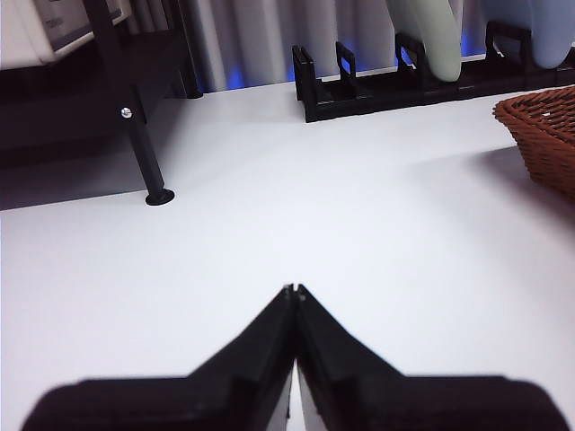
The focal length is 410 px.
Q1. Checking: how far is pixel x=218, y=356 from my camera right now (inches)?
A1. Around 3in

Q2. Checking: how far is pixel x=269, y=380 from my camera right now (inches)?
A2. Around 3in

Q3. Checking: how far is pixel x=276, y=104 from my camera right now (inches)?
A3. Around 26in

Q4. Checking: how far is pixel x=280, y=344 from my camera right now (inches)?
A4. Around 4in

Q5. Checking: how far is pixel x=469, y=198 from my camera right now (inches)?
A5. Around 14in

